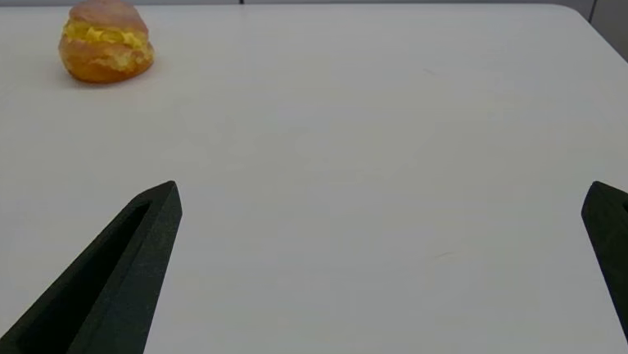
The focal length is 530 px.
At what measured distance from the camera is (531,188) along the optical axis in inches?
14.00

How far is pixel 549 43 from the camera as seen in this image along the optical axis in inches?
20.85

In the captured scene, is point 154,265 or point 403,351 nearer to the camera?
point 154,265

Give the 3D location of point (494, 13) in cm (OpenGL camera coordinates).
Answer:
(20.1, 17.9, -59.3)

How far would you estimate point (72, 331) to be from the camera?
0.092 meters

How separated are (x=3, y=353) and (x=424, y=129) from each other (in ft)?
1.201

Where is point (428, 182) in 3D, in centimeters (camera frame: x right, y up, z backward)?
(8.0, -0.4, -36.6)

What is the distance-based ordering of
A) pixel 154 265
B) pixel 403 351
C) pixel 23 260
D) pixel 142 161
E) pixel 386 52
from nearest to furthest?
pixel 154 265 → pixel 403 351 → pixel 23 260 → pixel 142 161 → pixel 386 52

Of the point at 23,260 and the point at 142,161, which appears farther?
the point at 142,161

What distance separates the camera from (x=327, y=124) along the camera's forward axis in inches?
16.91

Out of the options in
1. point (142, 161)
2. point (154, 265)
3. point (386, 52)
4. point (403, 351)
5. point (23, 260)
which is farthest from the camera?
point (386, 52)

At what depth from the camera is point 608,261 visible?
11.3cm

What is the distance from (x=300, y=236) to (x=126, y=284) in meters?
0.236

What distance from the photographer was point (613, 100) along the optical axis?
1.437 feet

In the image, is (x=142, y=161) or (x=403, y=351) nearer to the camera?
(x=403, y=351)

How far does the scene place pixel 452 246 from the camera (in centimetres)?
31.8

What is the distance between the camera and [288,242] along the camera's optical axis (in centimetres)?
32.7

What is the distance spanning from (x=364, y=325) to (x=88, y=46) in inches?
14.02

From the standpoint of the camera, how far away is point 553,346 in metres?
0.261

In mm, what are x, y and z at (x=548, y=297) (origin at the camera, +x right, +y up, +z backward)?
(131, -67, -284)

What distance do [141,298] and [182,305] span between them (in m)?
0.200

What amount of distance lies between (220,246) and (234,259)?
15 mm

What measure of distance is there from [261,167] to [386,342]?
169mm
